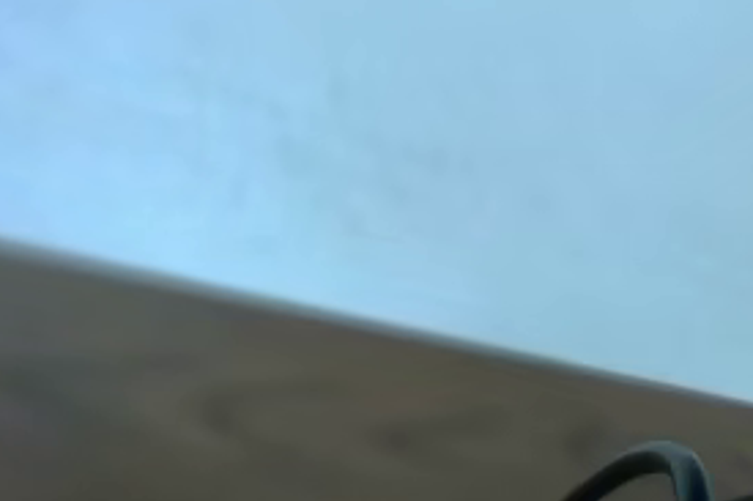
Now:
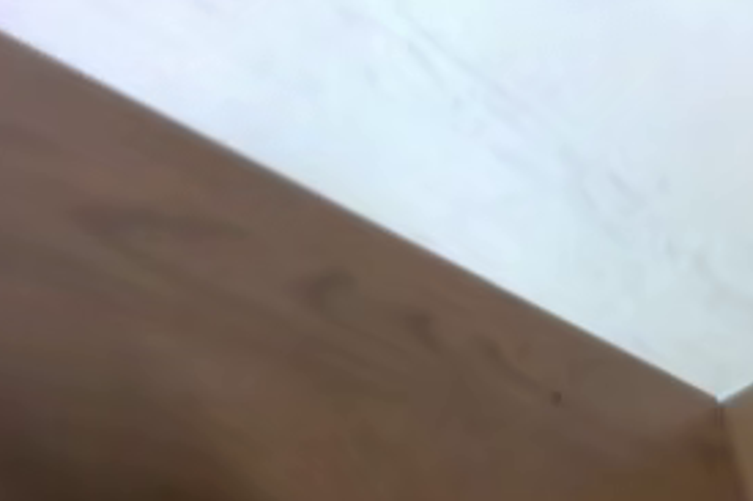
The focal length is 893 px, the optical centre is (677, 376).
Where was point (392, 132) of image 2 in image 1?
[605, 288]
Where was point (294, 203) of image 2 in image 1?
[538, 375]
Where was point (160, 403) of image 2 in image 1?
out of view
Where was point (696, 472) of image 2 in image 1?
out of view
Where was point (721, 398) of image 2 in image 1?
out of view
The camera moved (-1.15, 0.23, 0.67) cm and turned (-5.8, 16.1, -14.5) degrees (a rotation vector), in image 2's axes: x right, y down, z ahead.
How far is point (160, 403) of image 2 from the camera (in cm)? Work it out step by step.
In image 1: out of view, so can't triangulate
Depth by eye ≈ 46.2 cm
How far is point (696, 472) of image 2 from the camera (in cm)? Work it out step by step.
In image 1: out of view, so can't triangulate
Depth by eye ≈ 93.8 cm
